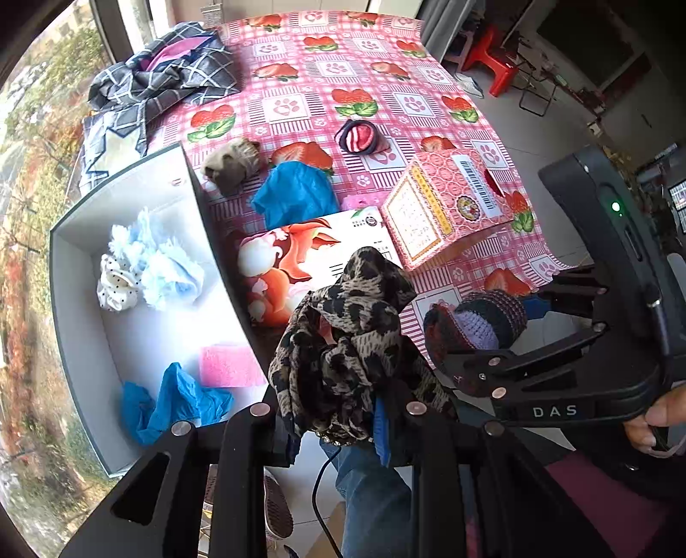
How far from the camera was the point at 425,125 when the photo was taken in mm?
385

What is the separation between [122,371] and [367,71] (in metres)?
0.66

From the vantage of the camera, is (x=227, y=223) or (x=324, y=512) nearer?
(x=227, y=223)

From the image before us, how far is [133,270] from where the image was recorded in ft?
0.74

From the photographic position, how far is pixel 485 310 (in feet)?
0.51

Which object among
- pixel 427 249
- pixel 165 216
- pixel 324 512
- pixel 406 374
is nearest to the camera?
pixel 406 374

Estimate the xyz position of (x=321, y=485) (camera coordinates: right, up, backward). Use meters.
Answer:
(-0.052, -0.661, -0.732)

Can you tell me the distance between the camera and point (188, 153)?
0.31 metres

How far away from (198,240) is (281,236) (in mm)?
124

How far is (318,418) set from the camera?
0.269 ft

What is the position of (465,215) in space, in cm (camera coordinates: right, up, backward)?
(9.6, 5.8, -17.3)

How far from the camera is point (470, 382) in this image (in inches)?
5.67

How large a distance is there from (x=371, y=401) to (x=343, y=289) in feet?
0.13

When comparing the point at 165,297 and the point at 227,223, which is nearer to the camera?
the point at 165,297

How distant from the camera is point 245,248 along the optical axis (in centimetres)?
23.1

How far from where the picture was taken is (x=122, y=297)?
0.705 feet

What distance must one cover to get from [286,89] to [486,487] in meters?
0.53
